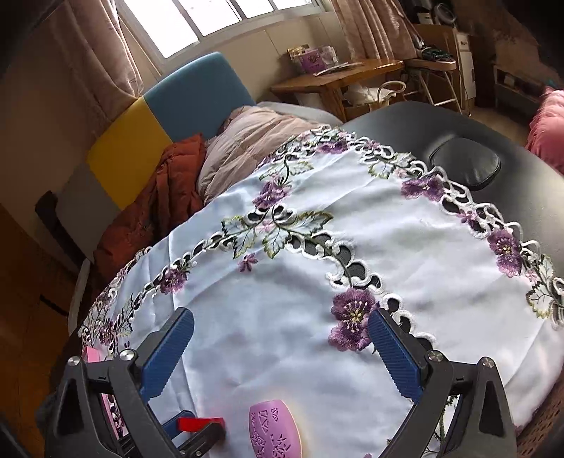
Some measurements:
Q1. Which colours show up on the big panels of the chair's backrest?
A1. Blue, yellow and grey

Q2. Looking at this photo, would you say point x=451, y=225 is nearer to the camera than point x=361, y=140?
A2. Yes.

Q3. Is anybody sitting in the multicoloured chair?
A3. No, the chair has clothes on it but nobody is sitting there.

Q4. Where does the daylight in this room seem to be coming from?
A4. The window at the top

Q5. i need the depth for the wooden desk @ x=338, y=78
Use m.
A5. 0.589 meters.

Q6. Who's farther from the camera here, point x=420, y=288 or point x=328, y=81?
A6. Point x=328, y=81.

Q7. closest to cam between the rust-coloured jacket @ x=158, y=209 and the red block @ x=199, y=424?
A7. The red block.

